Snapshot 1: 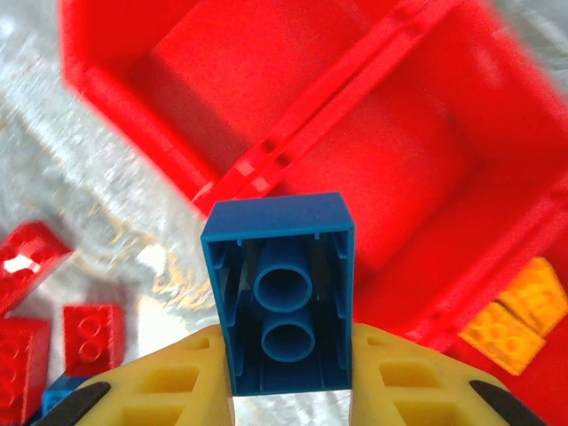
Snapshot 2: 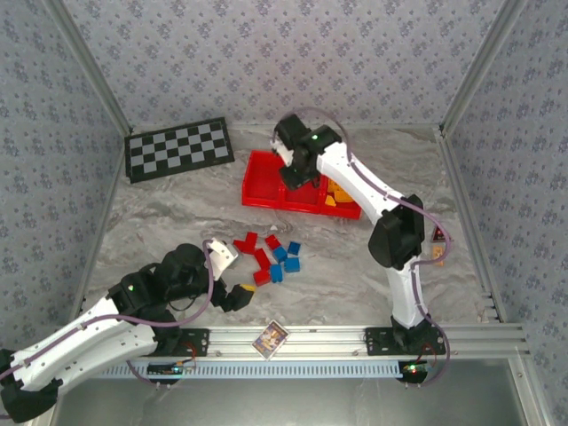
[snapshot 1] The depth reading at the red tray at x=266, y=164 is 0.166 m.
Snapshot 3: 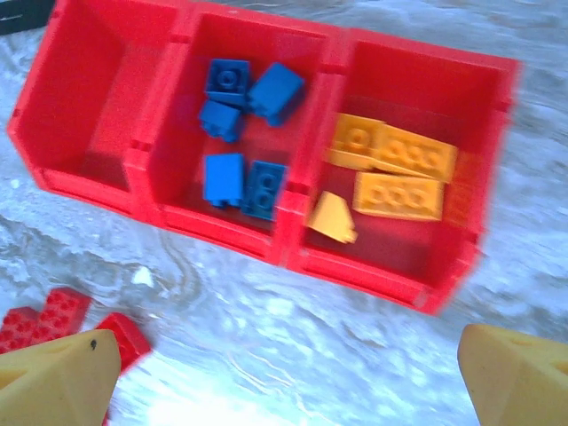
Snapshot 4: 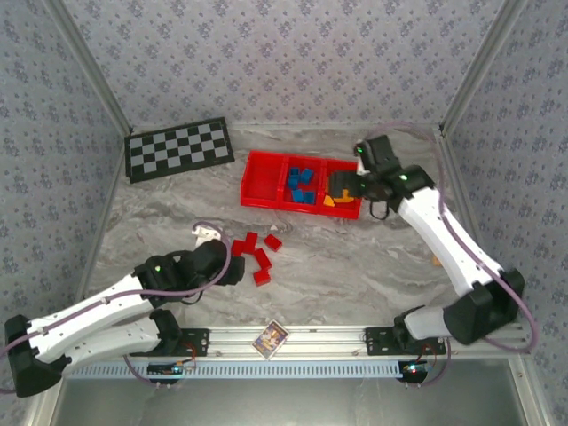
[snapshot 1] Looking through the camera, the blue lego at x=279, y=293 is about 0.087 m away.
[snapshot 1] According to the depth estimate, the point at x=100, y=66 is 0.199 m from the camera.
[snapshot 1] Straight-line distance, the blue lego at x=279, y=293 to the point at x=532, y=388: 0.244 m.
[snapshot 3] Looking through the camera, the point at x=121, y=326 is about 0.298 m away.
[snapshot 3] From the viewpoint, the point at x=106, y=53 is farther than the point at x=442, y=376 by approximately 0.060 m.
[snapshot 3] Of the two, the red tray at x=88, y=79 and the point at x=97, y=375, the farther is the red tray at x=88, y=79.
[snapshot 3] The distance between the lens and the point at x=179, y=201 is 0.313 m.
